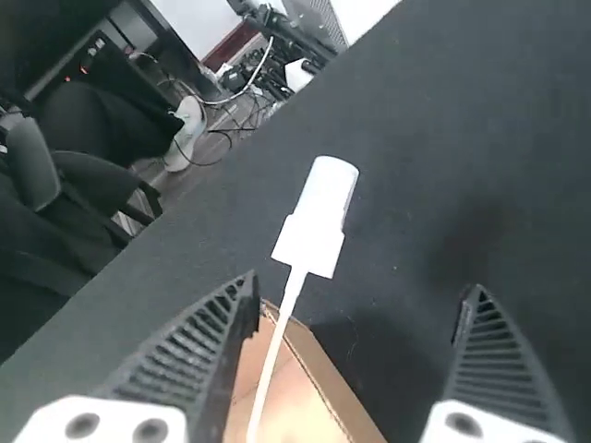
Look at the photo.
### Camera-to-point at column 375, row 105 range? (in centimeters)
22.8

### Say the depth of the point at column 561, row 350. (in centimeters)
15.2

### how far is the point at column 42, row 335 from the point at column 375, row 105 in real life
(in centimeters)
26.0

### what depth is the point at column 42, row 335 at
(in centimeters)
28.3

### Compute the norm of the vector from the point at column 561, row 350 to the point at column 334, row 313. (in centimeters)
9.0

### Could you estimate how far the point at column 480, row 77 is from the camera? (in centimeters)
20.8

